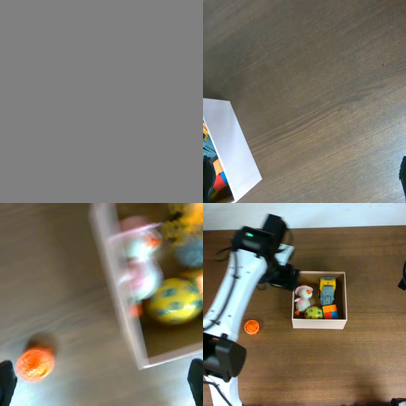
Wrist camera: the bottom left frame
Input: Could you tell me how far to the left or right the orange ball at 35,363 is from the fingers? No need to be exact. Tell me briefly.
Output: Maybe 104 millimeters left.
Input: If the hand keeps moving straight where it points, how far until the fingertips are level with the orange ball at 35,363? No need to be exact. Tell me briefly.
Output: 140 millimeters from the fingertips.
